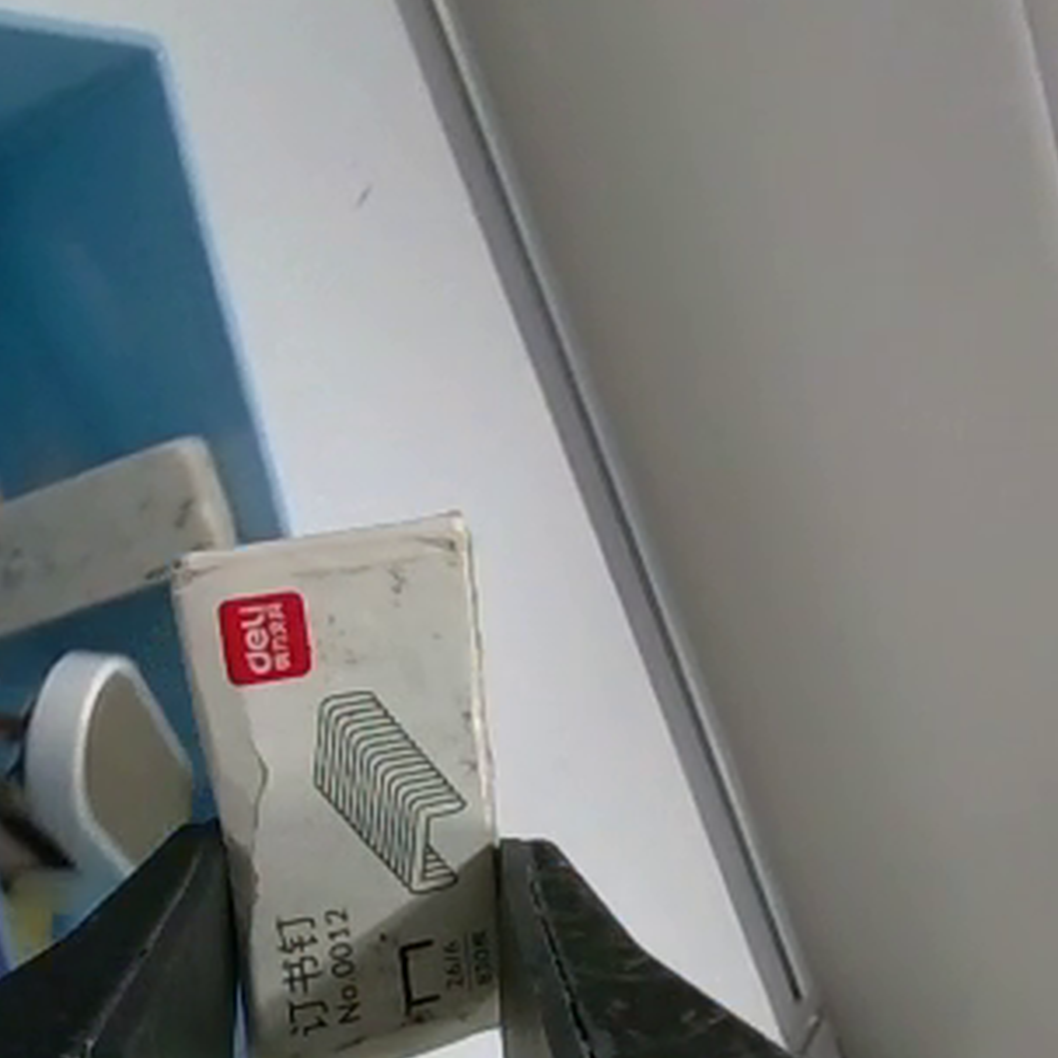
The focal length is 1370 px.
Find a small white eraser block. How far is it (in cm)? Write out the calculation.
Location: (333, 658)
Endpoints: (221, 825), (490, 785)
Apparent size = sqrt((490 - 221)**2 + (825 - 785)**2) = 272 px
Physical size ~ 2.7 cm
Distance = focal length * physical size / apparent size = 1370 * 2.7 / 272 = 13.6 cm
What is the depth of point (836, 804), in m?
0.53
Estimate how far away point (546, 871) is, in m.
0.13
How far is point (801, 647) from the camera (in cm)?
50.3
